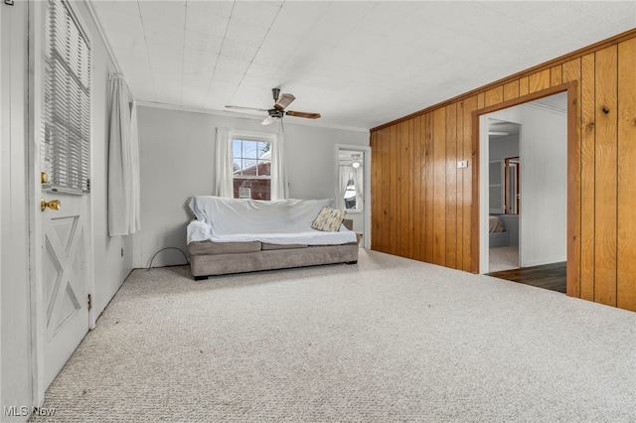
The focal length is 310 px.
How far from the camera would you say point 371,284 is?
3508mm

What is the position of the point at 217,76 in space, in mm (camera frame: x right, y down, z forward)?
(-1159, -1547, 3596)

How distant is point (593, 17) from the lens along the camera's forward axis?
244cm

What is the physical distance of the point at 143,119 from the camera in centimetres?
454

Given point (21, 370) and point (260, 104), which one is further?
point (260, 104)

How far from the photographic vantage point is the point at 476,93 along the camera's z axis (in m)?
3.99

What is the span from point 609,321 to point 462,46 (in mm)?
2577

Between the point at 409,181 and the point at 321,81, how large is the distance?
2317mm

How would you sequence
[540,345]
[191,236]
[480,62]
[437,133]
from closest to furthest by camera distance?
[540,345]
[480,62]
[191,236]
[437,133]

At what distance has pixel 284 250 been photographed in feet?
13.7

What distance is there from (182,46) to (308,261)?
2.87 m

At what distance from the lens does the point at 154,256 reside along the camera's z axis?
4582 millimetres

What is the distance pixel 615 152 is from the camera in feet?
9.00

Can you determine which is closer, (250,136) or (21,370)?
(21,370)

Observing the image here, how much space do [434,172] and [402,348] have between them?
10.9 feet

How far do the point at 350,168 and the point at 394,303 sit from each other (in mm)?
7114

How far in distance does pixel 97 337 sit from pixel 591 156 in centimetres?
431

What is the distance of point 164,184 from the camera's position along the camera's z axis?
465 cm

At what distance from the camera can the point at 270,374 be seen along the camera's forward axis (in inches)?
64.1

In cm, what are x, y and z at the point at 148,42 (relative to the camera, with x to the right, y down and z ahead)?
(-152, -152, 281)

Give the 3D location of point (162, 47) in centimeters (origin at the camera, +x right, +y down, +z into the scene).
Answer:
(-144, -153, 290)

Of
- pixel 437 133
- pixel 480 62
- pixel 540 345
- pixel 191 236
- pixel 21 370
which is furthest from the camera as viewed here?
pixel 437 133

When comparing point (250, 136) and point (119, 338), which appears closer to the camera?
point (119, 338)
